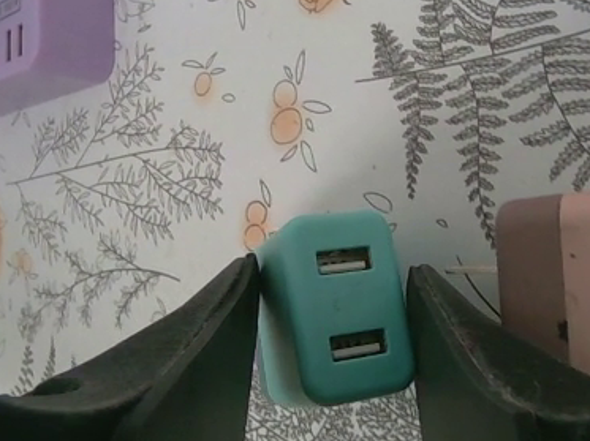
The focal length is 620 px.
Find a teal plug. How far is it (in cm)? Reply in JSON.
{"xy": [334, 339], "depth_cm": 12.7}
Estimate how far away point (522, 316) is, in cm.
11.9
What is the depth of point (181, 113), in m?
0.222
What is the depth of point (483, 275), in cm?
15.1
